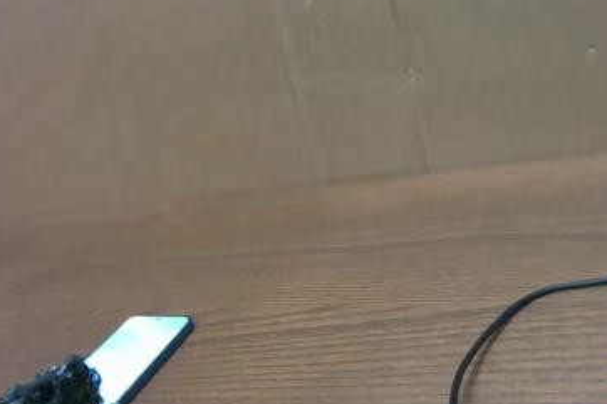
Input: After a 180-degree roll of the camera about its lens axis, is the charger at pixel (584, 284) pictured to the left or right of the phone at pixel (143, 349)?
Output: left
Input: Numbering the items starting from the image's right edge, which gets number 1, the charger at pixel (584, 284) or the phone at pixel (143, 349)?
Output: the charger
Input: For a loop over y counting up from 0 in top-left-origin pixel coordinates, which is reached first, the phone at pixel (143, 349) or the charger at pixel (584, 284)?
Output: the charger
